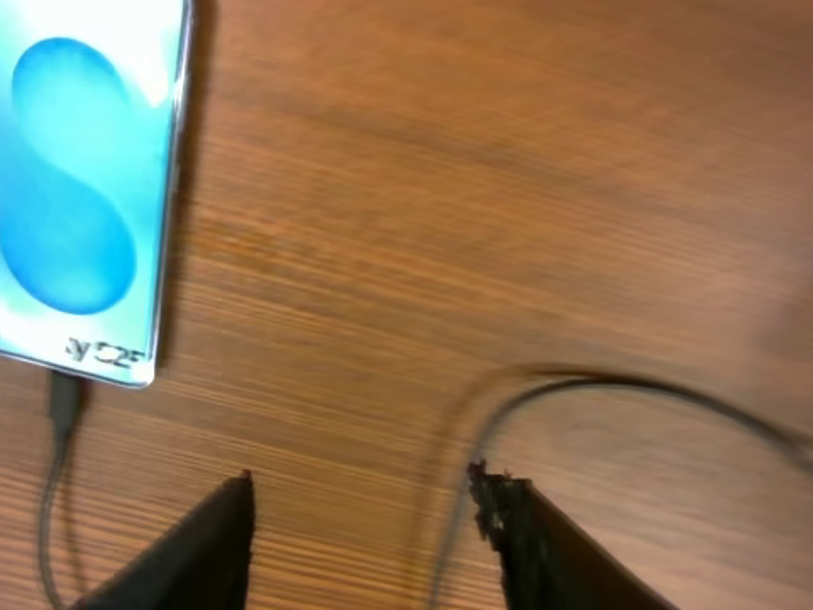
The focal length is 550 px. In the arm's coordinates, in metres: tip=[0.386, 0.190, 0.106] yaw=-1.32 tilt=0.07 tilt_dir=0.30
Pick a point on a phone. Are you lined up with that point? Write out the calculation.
Phone: at (77, 60)
Going straight down, the gripper lands at: (382, 288)
Gap right in the picture ≈ -0.095 m
Gap up in the picture ≈ 0.077 m
Picture right, in the arm's axes = (cos(yaw), sin(yaw)) = (cos(-1.32), sin(-1.32)) = (0.248, -0.969)
Picture up, in the arm's axes = (-sin(yaw), cos(yaw)) = (0.969, 0.248)
Move = gap right × picture right + gap up × picture up = -0.095 × (0.248, -0.969) + 0.077 × (0.969, 0.248) = (0.051, 0.111) m
New position = tip + move = (0.386, 0.190) + (0.051, 0.111) = (0.437, 0.301) m
Distance to move = √(0.051² + 0.111²) = 0.122 m
Lined up (within 0.02 m)? 0.122 ≥ 0.02, so no
